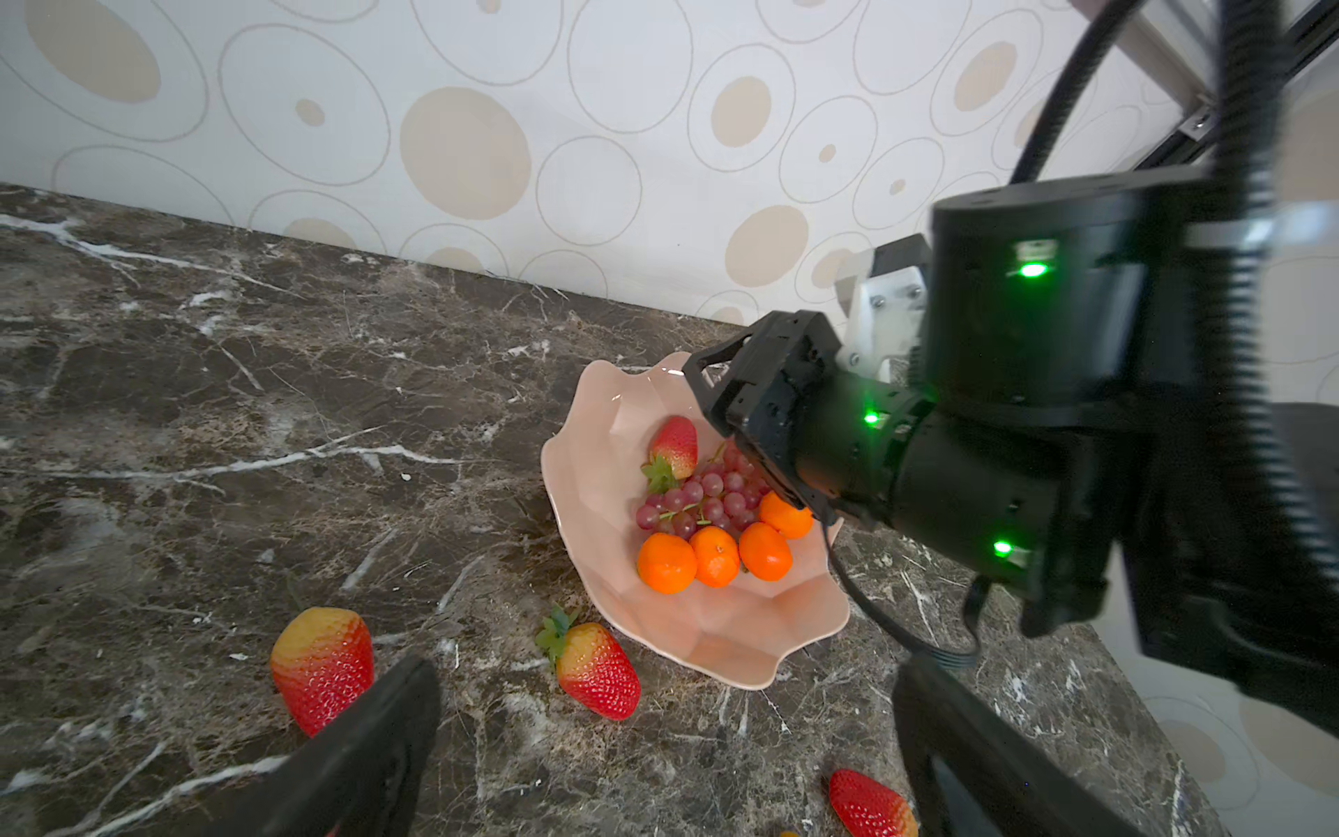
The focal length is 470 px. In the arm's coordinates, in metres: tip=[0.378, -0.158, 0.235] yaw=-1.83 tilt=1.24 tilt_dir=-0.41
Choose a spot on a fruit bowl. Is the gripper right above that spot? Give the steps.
Fruit bowl: at (617, 463)
Spot straight below the gripper: (482, 805)
Error right in the picture ≈ 0.054 m
Error up in the picture ≈ 0.211 m
Picture right, in the arm's axes = (cos(yaw), sin(yaw)) = (cos(-1.83), sin(-1.83)) = (-0.256, -0.967)
Picture up, in the arm's axes = (-sin(yaw), cos(yaw)) = (0.967, -0.256)
Move = error right * picture right + error up * picture up = 0.054 * (-0.256, -0.967) + 0.211 * (0.967, -0.256) = (0.190, -0.106) m
Target = tip + move = (0.378, -0.158) + (0.190, -0.106) = (0.568, -0.264) m
Length of the move = sqrt(0.190^2 + (-0.106)^2) = 0.218 m
Lined up (within 0.02 m)? 0.218 >= 0.02, so no
